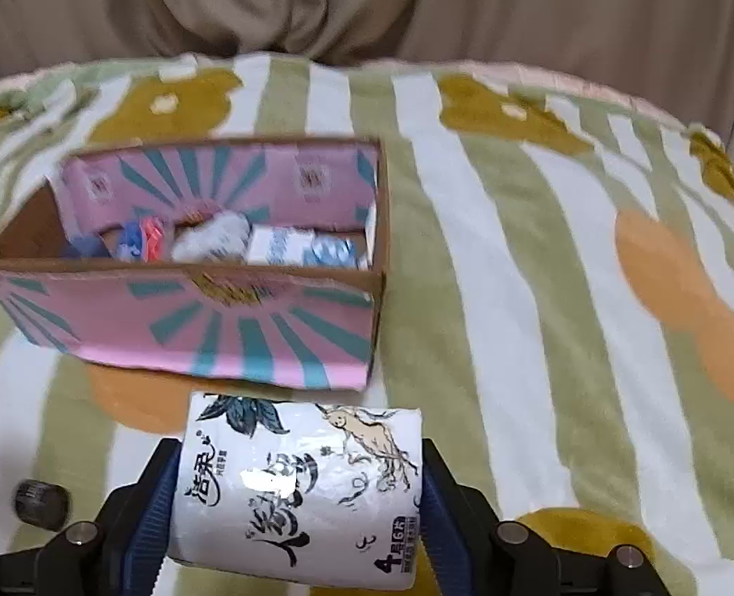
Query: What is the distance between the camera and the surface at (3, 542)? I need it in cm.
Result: 18.2
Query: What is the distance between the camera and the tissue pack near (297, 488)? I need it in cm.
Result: 8.7
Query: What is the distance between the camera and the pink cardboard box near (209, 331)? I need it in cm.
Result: 25.7
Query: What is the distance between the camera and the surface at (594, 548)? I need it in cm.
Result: 21.1
